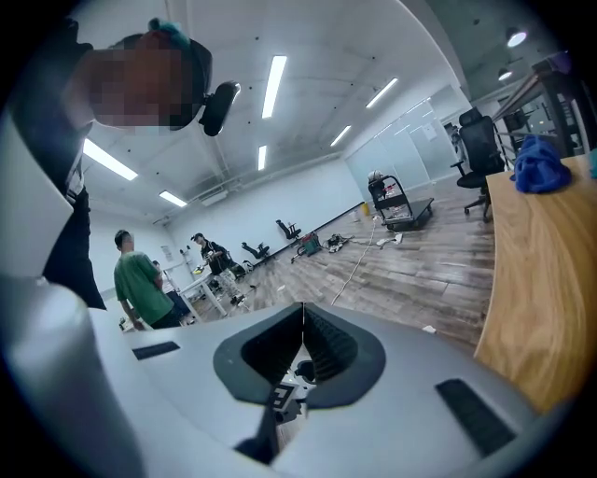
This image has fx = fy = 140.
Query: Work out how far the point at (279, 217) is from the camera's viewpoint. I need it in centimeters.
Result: 530.4
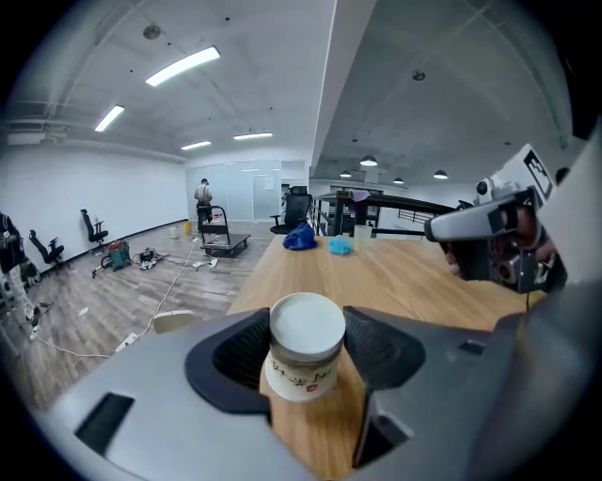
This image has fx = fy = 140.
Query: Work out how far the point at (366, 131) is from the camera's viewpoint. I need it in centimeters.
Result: 346.6
